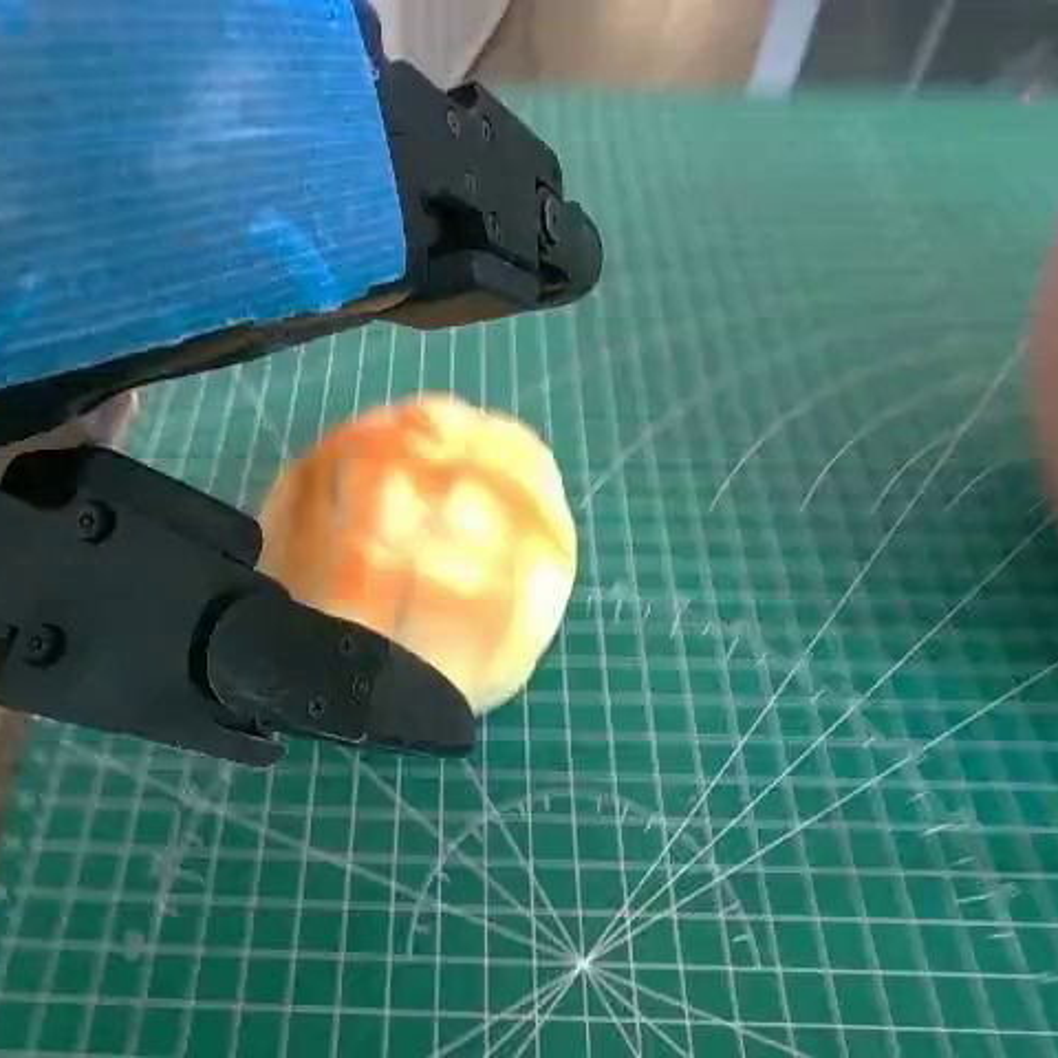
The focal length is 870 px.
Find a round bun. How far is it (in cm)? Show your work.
Pixel: (422, 527)
Endpoints: (313, 449), (564, 609)
Size in pixels = sqrt((564 - 313)^2 + (609 - 449)^2) = 298 px
Actual size: about 6.4 cm
Depth = focal length * actual size / size in pixels = 870 * 6.4 / 298 = 18.7 cm
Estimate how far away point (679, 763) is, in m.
0.19
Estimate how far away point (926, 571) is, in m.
0.22
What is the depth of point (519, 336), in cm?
26.9
